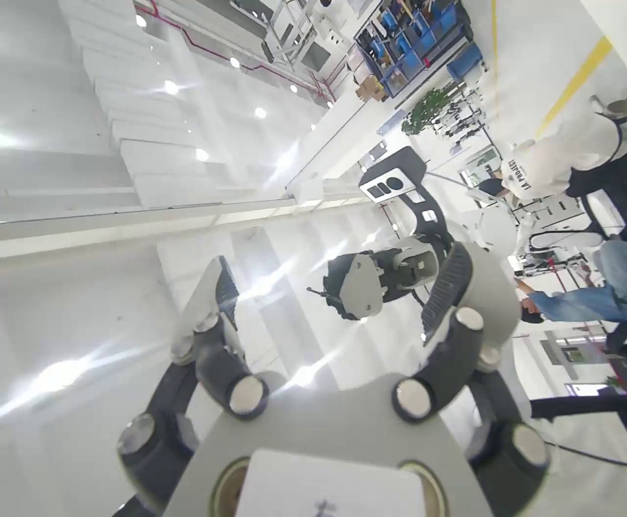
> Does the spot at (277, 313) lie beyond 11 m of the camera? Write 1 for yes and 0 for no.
0
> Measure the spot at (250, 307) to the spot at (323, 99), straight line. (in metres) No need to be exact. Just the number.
6.7
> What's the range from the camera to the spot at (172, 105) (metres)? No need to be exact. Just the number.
4.3
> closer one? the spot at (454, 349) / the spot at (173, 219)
spot at (454, 349)
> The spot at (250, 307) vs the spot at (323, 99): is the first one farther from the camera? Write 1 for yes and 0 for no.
0
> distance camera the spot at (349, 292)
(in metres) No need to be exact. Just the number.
0.2
